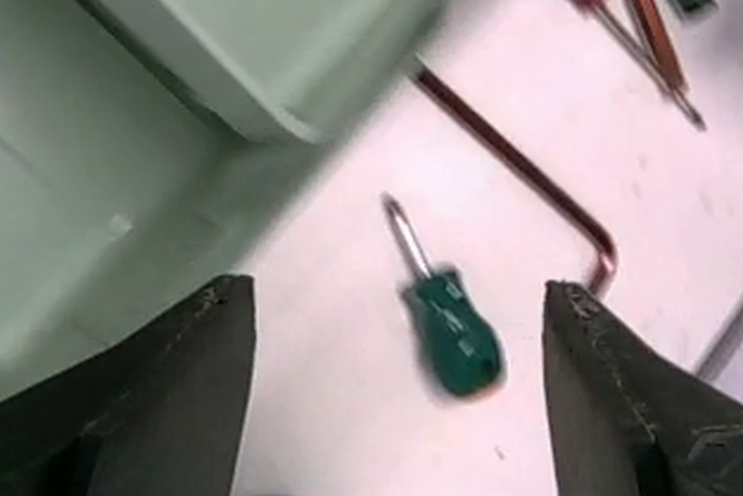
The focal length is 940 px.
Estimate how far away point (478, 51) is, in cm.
45.6
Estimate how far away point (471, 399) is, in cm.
44.5
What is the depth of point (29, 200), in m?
0.353
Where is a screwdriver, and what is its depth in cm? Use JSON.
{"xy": [459, 342], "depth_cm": 41.6}
